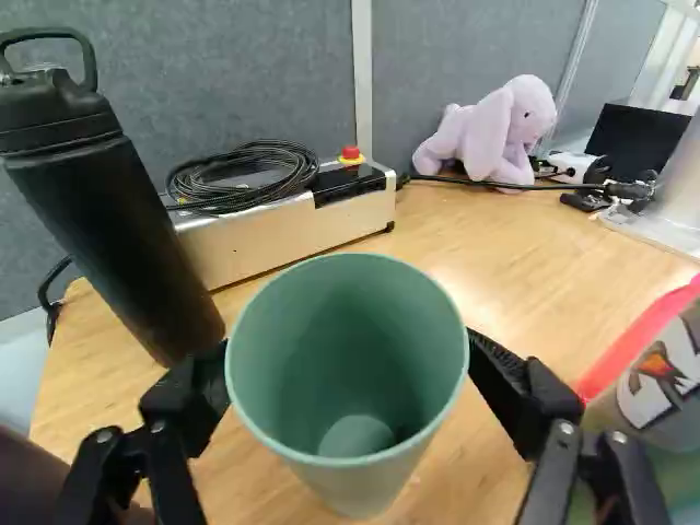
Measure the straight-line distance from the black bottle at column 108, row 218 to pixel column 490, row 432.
32.7 centimetres
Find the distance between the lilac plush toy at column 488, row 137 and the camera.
50.6 centimetres
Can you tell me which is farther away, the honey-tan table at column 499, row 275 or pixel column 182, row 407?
The honey-tan table at column 499, row 275
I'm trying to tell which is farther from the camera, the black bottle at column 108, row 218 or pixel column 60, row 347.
Pixel column 60, row 347
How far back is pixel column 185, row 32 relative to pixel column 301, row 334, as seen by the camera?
19.8 centimetres
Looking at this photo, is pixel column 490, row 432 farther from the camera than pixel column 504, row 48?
No
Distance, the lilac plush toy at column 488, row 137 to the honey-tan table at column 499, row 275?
30.8 centimetres
